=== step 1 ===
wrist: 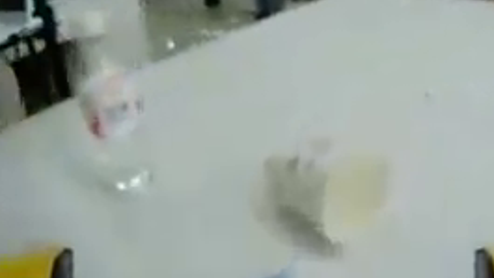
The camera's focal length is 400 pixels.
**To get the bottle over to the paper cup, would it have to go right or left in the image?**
Right.

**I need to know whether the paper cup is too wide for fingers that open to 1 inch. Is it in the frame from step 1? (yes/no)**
Yes.

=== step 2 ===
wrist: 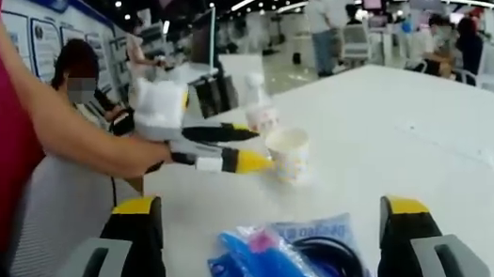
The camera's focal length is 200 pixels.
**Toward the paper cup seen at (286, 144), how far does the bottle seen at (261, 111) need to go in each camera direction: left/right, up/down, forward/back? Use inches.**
1.7 inches to the right, 2.1 inches down, 1.4 inches back.

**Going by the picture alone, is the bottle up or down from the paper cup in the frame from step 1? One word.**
Up.

